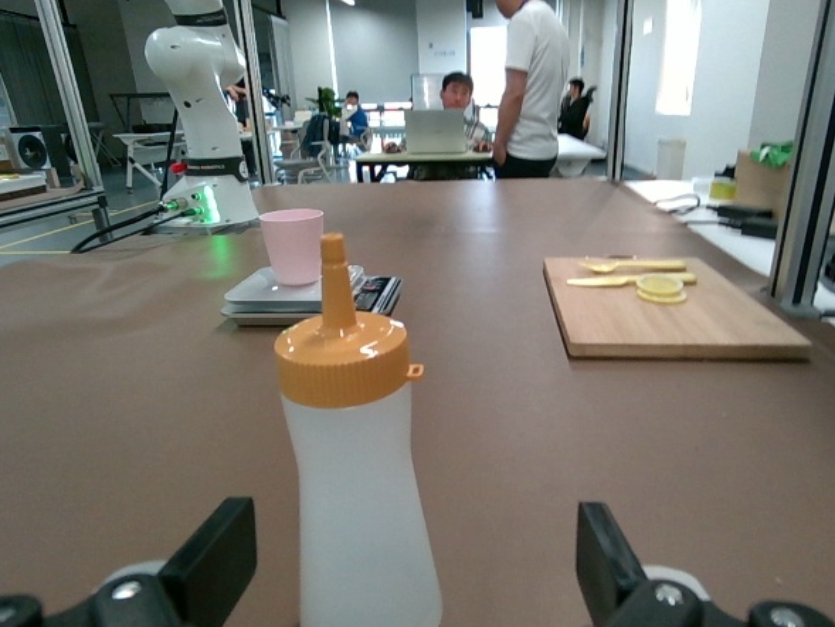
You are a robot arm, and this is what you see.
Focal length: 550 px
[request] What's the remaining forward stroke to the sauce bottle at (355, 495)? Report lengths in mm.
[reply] About 56 mm, forward only.
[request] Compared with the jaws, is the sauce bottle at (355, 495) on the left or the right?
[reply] Going by the photo, left.
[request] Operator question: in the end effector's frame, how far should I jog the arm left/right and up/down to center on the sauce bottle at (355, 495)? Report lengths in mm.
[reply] It's 30 mm to the left and 22 mm down.
